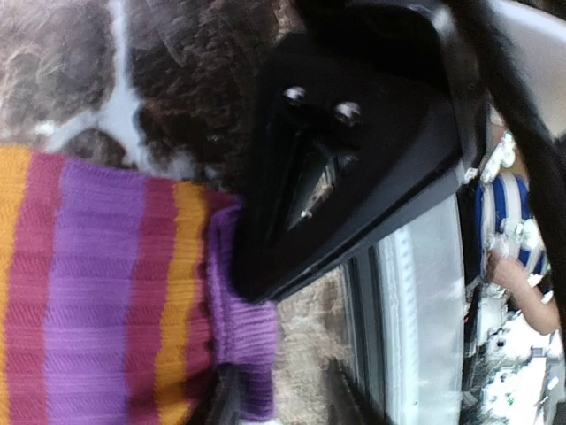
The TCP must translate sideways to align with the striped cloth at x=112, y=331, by 0.043 m to the left.
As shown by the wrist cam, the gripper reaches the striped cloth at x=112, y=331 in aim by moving up.
